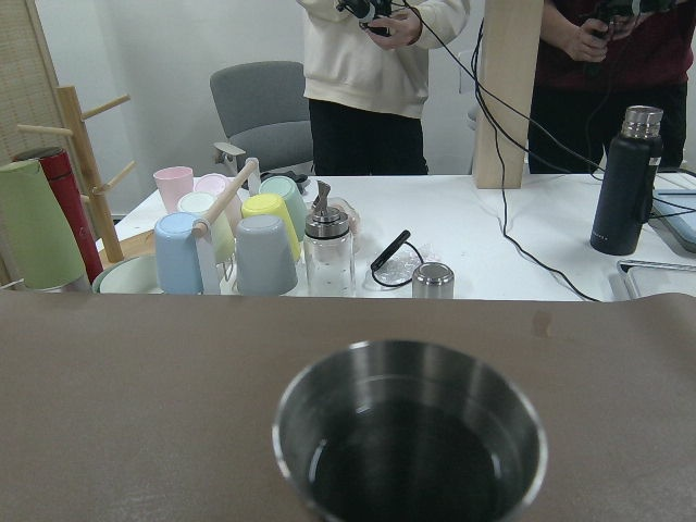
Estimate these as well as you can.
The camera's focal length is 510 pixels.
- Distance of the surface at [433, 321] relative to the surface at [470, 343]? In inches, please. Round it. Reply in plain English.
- I'd say 2 inches.
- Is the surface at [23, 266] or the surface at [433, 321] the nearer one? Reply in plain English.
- That would be the surface at [433, 321].
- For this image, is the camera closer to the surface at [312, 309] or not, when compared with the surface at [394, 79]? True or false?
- true
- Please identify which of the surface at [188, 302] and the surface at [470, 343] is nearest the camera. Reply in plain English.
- The surface at [470, 343], by the look of it.
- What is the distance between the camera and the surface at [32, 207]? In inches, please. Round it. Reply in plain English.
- The depth is 23 inches.
